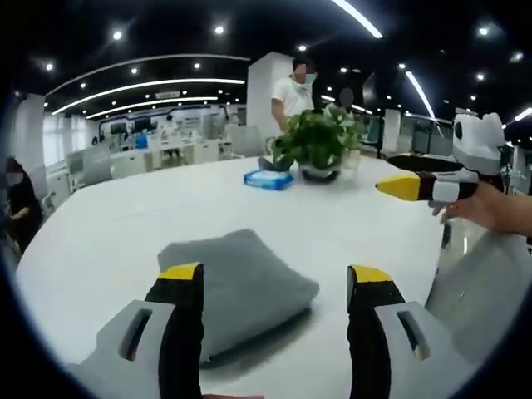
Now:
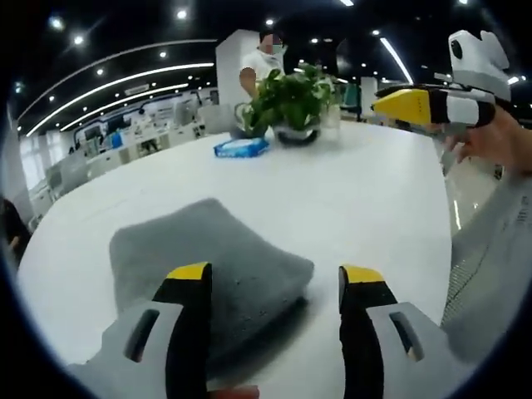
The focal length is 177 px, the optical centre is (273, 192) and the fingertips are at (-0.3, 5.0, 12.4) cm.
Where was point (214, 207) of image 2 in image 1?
[251, 237]
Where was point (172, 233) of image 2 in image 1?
[219, 254]
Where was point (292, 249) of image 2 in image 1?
[307, 273]
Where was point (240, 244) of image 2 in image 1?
[267, 267]
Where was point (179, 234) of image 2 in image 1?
[225, 255]
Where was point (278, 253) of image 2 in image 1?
[294, 274]
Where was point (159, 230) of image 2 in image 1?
[208, 250]
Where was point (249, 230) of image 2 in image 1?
[277, 258]
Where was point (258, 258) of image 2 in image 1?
[278, 277]
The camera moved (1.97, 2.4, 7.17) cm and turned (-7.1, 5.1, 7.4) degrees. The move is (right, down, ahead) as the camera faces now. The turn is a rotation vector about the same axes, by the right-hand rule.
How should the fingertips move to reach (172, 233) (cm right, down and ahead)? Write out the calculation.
Match in image 1: (219, 254)
Lens distortion: too large to triangulate
Depth ≈ 16.4 cm
Right of the camera ≈ -10.8 cm
Down from the camera ≈ 4.4 cm
From the fingertips = (right, down, depth) - fingertips = (-10.8, 4.4, 16.4) - (-0.3, 5.0, 12.4) = (-10.5, -0.6, 4.0) cm
Would closing now pinch that exact spot? no
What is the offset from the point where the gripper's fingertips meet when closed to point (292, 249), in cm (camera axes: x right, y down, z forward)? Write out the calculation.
Match in image 1: (307, 273)
Lens distortion: small
With the camera's turn undone = (307, 273) rotated by (7.1, -5.1, -7.4) degrees = (298, 243)
Disparity in x = 298 - 292 = 6 px, too small to triangulate
Depth ≈ 19.5 cm
Right of the camera ≈ 2.2 cm
Down from the camera ≈ 6.5 cm
From the fingertips = (right, down, depth) - fingertips = (2.2, 6.5, 19.5) - (-0.3, 5.0, 12.4) = (2.5, 1.5, 7.1) cm
Would closing now pinch that exact spot? no
